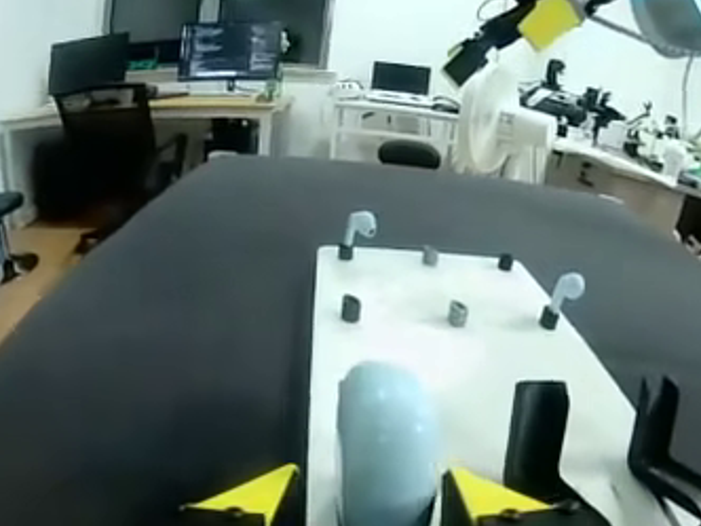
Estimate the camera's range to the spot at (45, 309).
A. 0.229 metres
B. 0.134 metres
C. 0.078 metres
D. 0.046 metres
A
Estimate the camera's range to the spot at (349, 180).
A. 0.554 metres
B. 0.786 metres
A
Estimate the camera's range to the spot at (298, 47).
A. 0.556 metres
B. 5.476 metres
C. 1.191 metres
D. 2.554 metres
D
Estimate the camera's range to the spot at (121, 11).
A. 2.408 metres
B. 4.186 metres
A
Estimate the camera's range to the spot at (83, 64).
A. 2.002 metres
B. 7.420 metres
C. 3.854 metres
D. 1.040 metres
A
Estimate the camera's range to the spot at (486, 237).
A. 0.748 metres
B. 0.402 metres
B
